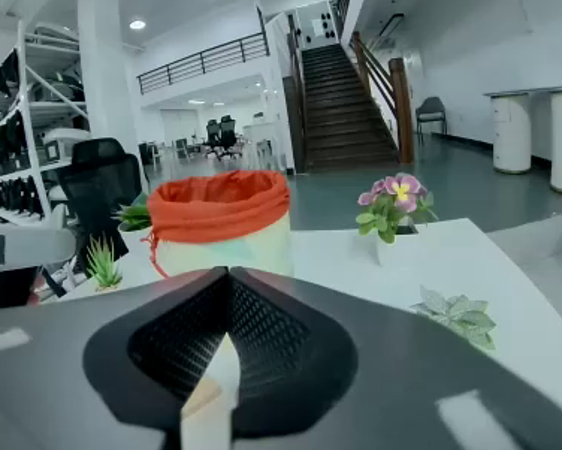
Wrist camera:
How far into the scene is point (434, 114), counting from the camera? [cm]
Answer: 291 cm
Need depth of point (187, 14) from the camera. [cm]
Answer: 349 cm
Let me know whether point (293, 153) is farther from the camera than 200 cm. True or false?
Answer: true
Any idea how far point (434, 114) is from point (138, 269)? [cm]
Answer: 397 cm
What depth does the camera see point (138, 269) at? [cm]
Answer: 45 cm
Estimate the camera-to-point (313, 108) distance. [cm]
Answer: 342 cm
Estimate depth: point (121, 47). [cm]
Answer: 104 cm
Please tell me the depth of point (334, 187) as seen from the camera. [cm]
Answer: 240 cm
